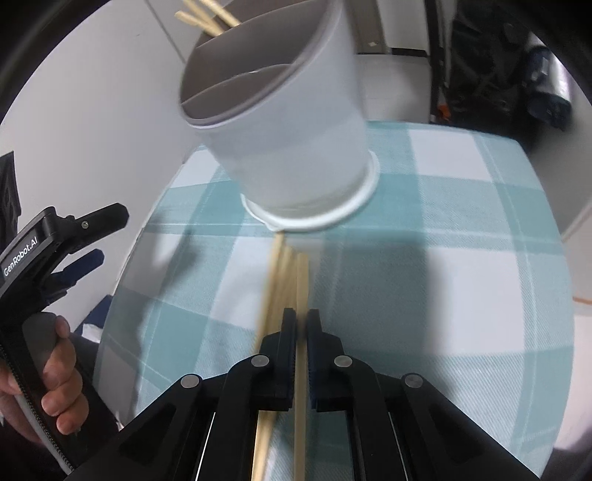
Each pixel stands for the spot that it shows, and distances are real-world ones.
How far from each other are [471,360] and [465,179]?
0.470ft

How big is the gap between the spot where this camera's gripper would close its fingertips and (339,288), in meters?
0.030

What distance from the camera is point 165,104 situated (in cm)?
76.1

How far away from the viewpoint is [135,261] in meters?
0.213

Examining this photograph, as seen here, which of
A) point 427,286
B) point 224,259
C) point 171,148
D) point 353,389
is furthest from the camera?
point 171,148

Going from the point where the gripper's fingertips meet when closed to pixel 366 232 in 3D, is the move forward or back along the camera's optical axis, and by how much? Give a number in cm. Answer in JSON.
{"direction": "forward", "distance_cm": 2.5}

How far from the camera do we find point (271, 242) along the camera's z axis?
0.173 metres

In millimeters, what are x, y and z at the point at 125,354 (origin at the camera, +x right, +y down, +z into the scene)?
(-173, 96, 159)

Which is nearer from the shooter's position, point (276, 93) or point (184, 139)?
point (276, 93)

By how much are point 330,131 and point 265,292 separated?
4.28 inches

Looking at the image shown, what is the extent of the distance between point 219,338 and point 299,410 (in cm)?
7.5

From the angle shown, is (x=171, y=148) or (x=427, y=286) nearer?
(x=427, y=286)

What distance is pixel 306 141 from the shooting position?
0.101 m

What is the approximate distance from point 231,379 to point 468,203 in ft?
0.621

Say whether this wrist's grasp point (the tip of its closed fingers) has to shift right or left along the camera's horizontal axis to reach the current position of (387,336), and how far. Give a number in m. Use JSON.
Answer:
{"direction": "right", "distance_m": 0.048}

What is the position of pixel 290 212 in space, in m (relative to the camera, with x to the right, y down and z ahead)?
(-0.008, -0.030, 0.155)

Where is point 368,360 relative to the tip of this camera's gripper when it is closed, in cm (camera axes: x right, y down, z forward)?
(3.6, 2.2, -1.3)

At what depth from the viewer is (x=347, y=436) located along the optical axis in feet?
0.315

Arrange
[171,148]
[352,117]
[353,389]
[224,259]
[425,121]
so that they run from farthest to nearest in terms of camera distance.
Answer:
[171,148]
[425,121]
[224,259]
[352,117]
[353,389]

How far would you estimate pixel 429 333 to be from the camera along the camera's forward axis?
0.112 m

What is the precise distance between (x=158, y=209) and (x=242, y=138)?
0.214 m

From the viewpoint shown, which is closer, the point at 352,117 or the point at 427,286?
the point at 352,117

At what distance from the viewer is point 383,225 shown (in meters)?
0.153

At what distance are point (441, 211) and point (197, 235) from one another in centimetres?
21.1

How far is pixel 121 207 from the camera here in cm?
11.5

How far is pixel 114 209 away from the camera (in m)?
0.109

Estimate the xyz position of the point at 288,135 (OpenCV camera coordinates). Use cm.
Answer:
(-0.6, -5.6, 9.5)
